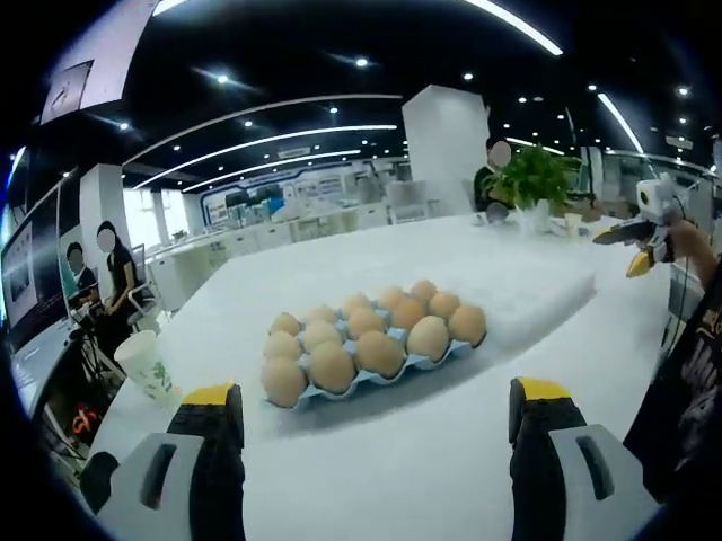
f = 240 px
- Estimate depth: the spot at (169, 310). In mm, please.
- 2236 millimeters
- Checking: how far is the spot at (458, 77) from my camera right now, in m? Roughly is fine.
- 2.56 meters
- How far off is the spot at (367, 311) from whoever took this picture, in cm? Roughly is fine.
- 26 centimeters
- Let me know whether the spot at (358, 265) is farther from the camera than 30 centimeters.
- Yes
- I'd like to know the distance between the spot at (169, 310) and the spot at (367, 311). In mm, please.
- 3278 millimeters
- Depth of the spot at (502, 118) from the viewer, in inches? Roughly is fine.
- 136 inches
